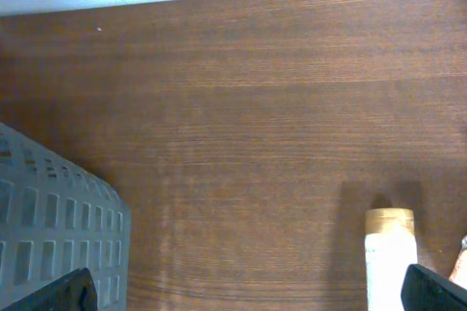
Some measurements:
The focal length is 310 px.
[request] Along the approach direction, how far is the grey slotted basket at pixel x=36, y=216 past the fingertips? No need to be exact. Use a full sentence.
[reply] Depth-wise, along the approach, the grey slotted basket at pixel x=36, y=216 lies in front of the fingers by 112mm.
[request] Where's the grey slotted basket at pixel x=36, y=216 relative to the claw, left or right? Use a full sentence.
[reply] The lateral correction needed for the grey slotted basket at pixel x=36, y=216 is to the left.
